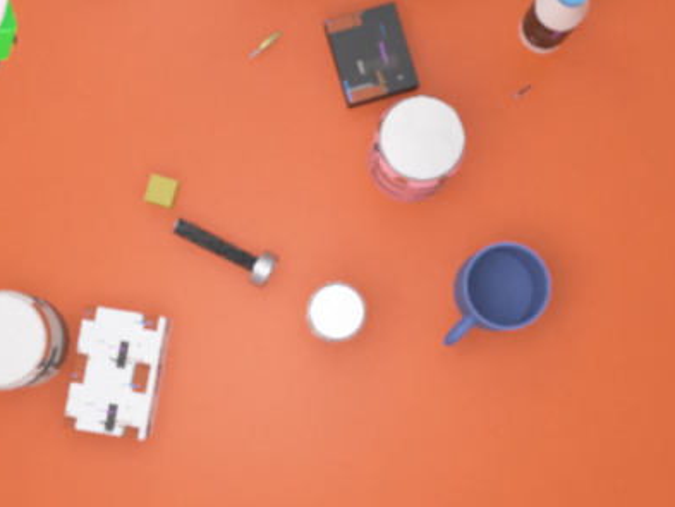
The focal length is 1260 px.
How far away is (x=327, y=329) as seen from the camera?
112.5 centimetres

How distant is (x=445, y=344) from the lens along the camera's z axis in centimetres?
121.1

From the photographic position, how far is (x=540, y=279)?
1.217 meters

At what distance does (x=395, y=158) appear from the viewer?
1131 millimetres

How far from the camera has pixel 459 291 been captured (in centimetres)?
121.5

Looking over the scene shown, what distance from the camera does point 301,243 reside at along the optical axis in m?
1.265

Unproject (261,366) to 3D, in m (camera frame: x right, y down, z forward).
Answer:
(-0.075, 0.112, 1.254)

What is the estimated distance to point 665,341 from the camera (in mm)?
1268

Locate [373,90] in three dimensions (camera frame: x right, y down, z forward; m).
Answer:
(0.036, -0.163, 1.252)

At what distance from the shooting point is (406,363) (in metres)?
1.258

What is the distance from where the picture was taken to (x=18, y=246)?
4.122 ft
